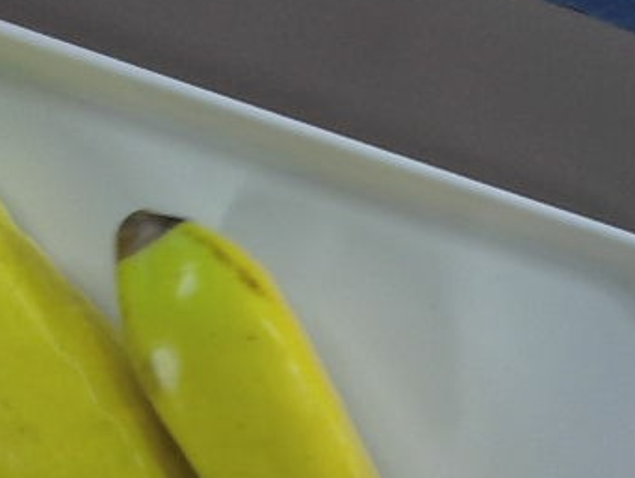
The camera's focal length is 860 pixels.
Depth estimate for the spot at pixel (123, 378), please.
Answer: 18.2 cm.
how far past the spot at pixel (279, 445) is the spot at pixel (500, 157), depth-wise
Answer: 3.7 cm.
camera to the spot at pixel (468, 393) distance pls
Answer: 20.5 cm.
